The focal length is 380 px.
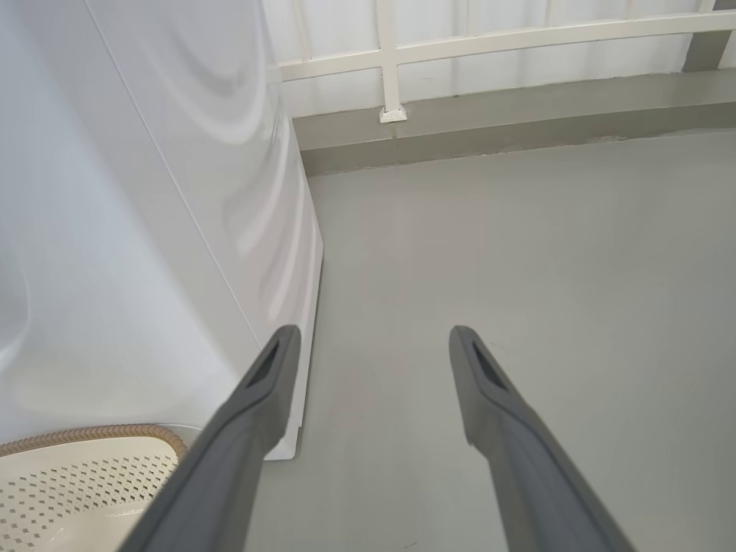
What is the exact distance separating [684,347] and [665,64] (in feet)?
2.926

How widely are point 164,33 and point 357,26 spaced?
2.540 ft

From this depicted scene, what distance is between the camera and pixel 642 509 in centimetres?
36.3

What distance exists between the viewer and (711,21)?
0.801 metres

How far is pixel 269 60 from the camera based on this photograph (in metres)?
0.468

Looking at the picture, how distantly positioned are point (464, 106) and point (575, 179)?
1.158ft

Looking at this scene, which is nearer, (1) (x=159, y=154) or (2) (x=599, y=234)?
(1) (x=159, y=154)

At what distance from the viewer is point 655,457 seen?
39.3 cm

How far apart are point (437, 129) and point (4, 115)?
0.859 meters

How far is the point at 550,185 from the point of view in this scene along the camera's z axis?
0.776 meters

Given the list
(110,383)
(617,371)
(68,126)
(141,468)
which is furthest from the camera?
(617,371)

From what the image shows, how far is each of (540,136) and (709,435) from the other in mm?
688

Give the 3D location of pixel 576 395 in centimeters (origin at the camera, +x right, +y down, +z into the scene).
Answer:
(25.3, 14.5, 45.6)

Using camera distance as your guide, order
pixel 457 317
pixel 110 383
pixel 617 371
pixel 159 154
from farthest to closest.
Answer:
pixel 457 317, pixel 617 371, pixel 110 383, pixel 159 154

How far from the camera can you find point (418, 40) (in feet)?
2.950

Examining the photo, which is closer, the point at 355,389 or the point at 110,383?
the point at 110,383

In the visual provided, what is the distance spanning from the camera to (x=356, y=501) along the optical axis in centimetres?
40.4

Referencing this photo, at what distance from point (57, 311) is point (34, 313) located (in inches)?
0.74

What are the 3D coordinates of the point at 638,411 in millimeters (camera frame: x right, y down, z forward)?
(312, 156, 431)

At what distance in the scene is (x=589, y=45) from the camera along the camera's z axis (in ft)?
3.083

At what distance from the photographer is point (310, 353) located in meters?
0.557

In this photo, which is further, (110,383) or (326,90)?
(326,90)

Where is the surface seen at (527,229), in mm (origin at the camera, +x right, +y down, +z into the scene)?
(291, -84, 685)
